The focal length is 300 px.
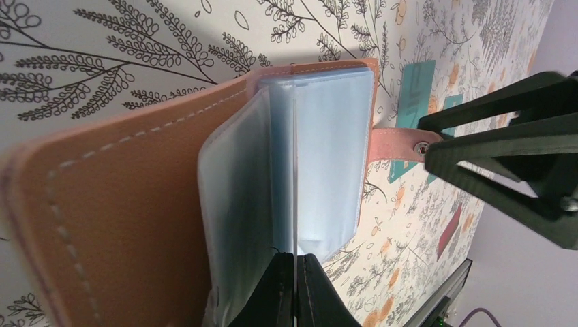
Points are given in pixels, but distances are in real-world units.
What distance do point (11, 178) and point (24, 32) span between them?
0.03 m

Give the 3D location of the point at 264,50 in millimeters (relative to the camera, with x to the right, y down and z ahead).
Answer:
(-9, -40, 105)

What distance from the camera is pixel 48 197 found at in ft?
0.21

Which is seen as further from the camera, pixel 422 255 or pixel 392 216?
pixel 422 255

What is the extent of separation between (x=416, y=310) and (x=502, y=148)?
38.2 centimetres

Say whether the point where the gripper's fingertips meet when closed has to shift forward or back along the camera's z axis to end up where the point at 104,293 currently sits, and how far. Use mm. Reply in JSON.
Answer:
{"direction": "back", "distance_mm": 17}

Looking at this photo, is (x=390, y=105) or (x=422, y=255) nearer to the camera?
(x=390, y=105)

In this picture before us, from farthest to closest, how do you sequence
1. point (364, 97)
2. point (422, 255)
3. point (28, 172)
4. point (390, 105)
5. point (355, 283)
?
point (422, 255)
point (355, 283)
point (390, 105)
point (364, 97)
point (28, 172)

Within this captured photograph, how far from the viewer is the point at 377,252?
0.800ft

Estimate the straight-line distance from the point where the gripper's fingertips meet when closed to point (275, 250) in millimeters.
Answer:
31

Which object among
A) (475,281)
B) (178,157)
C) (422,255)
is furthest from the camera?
(475,281)

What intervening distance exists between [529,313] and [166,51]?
89.7 cm

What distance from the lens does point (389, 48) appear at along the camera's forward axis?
0.17 metres

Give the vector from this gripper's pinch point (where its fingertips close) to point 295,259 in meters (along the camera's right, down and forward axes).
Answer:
(0.000, -0.006, -0.009)

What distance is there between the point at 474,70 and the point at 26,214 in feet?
1.18

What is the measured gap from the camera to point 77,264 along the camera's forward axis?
7.2 centimetres

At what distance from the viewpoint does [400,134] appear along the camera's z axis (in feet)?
0.56

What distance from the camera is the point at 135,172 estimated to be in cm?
7.8

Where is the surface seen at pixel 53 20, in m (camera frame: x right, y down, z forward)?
(-0.051, -0.031, 0.063)

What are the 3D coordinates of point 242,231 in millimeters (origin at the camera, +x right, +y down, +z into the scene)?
(-17, 25, 106)

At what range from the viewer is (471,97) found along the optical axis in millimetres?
323

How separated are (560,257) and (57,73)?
0.87m

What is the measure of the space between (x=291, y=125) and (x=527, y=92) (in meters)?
0.14

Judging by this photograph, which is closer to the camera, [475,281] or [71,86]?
[71,86]

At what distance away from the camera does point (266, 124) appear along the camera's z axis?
0.355 feet

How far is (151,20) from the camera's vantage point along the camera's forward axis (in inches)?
3.01

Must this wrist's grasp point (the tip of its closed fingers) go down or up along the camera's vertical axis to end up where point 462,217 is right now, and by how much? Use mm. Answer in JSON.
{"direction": "down", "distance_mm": 57}
